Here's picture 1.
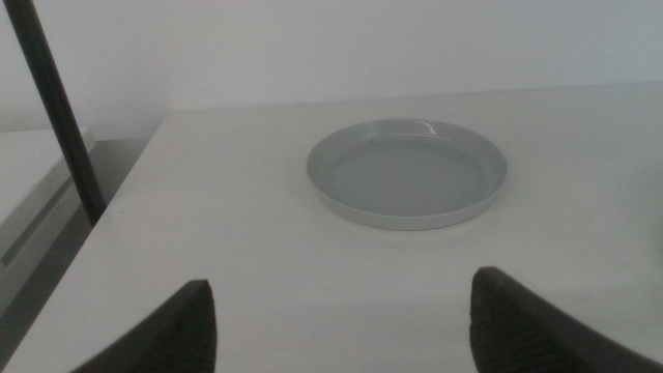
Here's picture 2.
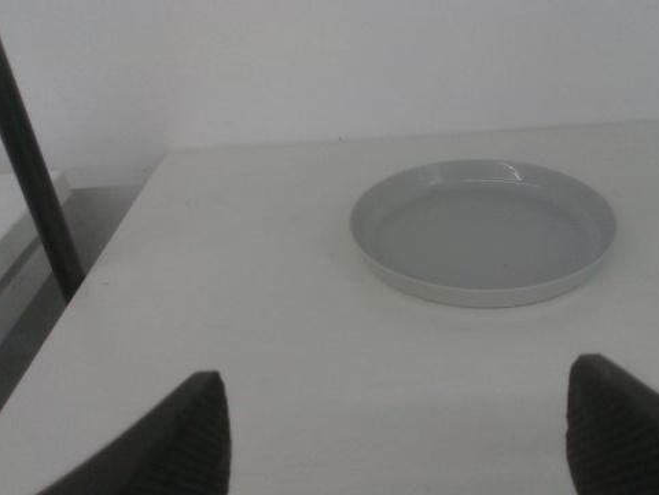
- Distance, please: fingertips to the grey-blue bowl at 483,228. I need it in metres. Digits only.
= 0.358
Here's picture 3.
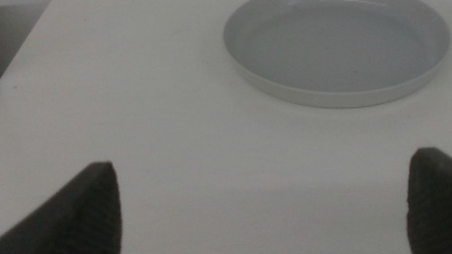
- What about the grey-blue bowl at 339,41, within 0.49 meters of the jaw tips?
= yes
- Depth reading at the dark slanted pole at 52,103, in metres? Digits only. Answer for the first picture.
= 0.388
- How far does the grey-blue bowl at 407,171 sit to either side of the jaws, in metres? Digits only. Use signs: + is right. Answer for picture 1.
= +0.072
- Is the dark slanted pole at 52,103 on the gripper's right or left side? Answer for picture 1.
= left
